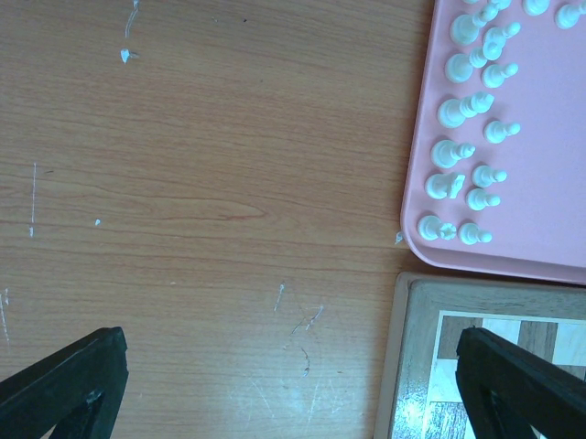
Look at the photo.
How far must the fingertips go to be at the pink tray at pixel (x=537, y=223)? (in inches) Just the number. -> 10.1
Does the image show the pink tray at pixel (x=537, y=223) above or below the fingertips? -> above
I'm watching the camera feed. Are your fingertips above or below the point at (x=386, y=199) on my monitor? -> below
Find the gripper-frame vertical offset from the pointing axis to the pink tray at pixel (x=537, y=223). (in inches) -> down: 1.7
